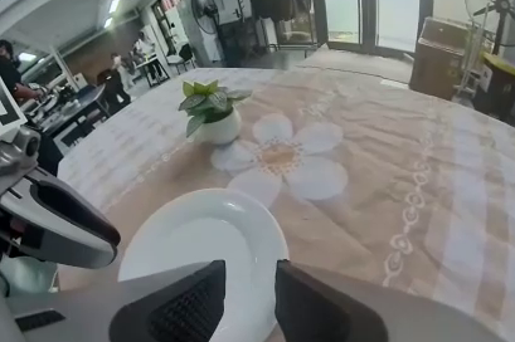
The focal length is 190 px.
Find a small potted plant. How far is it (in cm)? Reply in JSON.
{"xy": [208, 104], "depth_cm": 22.2}
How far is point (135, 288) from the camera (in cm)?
6.0
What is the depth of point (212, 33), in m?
3.074
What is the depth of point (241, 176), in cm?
21.7
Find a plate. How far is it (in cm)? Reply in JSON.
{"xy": [205, 225], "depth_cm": 17.3}
